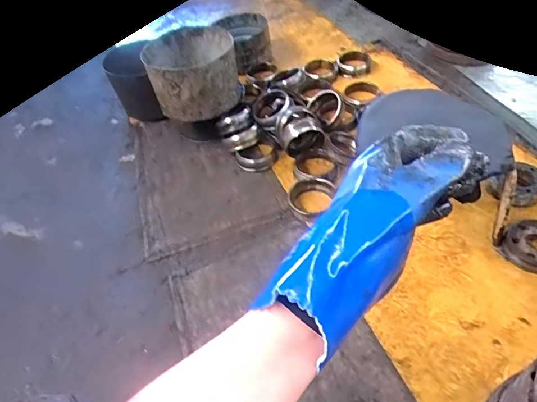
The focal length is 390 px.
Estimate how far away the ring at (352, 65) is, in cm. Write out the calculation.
Edge pixels: (336, 63), (372, 63)
Actual span ≈ 13.5 cm
Span in the image = 372 − 336 = 36 px
Depth = focal length × actual span / span in the image = 390 × 13.5 / 36 = 146.2 cm
